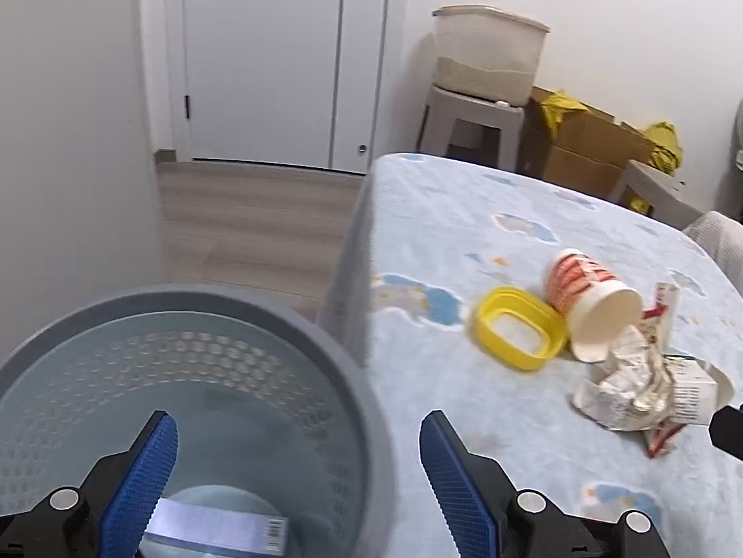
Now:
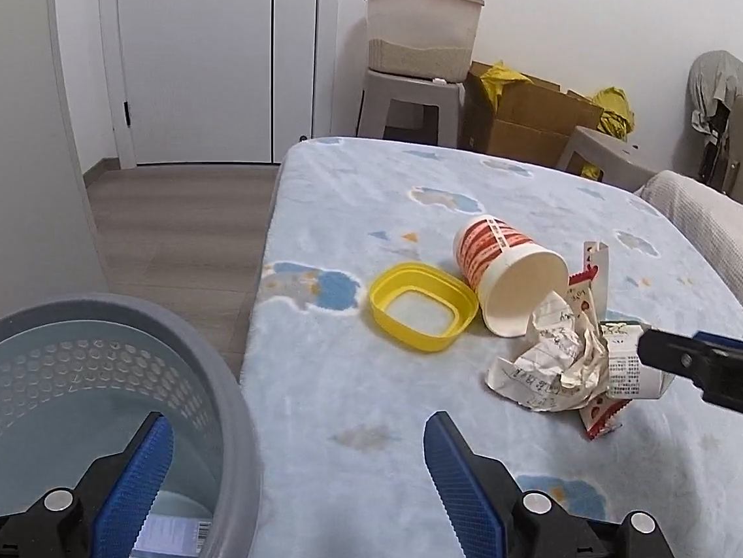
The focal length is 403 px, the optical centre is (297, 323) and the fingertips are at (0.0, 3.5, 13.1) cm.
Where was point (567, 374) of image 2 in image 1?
[639, 398]
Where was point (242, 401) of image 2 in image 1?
[375, 404]
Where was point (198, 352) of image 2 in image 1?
[331, 352]
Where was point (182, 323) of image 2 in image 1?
[306, 322]
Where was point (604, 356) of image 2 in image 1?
[670, 386]
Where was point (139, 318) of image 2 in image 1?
[258, 315]
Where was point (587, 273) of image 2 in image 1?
[657, 311]
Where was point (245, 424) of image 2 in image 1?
[380, 426]
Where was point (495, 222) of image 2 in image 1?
[582, 257]
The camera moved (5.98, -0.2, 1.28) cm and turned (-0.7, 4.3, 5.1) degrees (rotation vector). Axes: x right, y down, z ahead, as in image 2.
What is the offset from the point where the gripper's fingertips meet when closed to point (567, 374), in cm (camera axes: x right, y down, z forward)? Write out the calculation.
In image 1: (639, 398)
Lens distortion: too large to triangulate
Depth ≈ 20.3 cm
Right of the camera ≈ 16.4 cm
Down from the camera ≈ 3.0 cm
From the fingertips = (right, down, depth) - fingertips = (16.4, 3.0, 20.3) - (0.0, 3.5, 13.1) = (16.4, -0.5, 7.2) cm
Would closing now pinch that exact spot? no
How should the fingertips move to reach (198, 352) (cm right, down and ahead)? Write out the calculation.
In image 1: (331, 352)
Lens distortion: small
Corrected for the turn = (331, 352) rotated by (0.7, -4.3, -5.1) degrees = (303, 345)
Disparity in x = 303 - 198 = 105 px
Pixels from centre = 303 - 297 = 6 px
Depth = (focal length * move right - pixels from centre * move ahead) / disparity = (403 * 5.98 - 6 * 1.28) / 105 = (2409.94 - 7.68) / 105 = 2402.26 / 105 = 22.9 cm
Right of the camera ≈ -5.8 cm
Down from the camera ≈ 1.7 cm
From the fingertips = (right, down, depth) - fingertips = (-5.8, 1.7, 22.9) - (0.0, 3.5, 13.1) = (-5.8, -1.8, 9.8) cm
Would closing now pinch that exact spot? no
